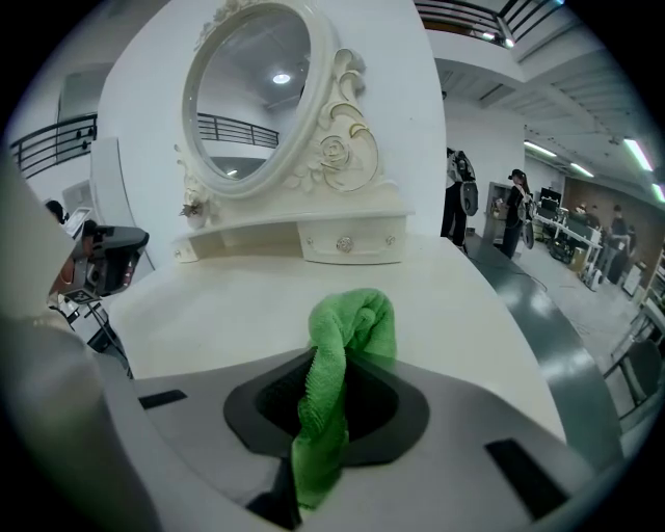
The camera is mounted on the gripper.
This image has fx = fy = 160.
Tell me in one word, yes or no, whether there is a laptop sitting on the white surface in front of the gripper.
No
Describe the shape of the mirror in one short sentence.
The mirror is oval.
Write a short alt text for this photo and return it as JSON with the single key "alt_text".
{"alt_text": "Fisheye view from a gripper holding a green cloth over a white vanity table, with people in a large room in the background"}
What's the depth of the cloth @ (349,333) in this frame?
10.0 centimeters
